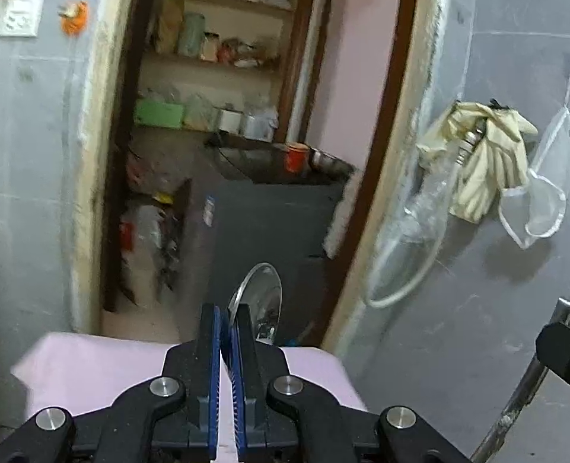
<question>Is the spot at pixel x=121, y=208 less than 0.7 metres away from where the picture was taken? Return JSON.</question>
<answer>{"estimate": false}</answer>
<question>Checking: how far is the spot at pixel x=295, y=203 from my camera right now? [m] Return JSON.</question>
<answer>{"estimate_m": 1.25}</answer>
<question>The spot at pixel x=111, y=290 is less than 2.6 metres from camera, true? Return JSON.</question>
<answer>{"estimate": true}</answer>
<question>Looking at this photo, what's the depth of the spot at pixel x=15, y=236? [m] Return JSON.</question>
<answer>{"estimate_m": 0.65}</answer>
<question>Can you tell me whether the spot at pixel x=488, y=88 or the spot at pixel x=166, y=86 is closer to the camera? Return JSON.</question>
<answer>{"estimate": "spot at pixel x=488, y=88"}</answer>
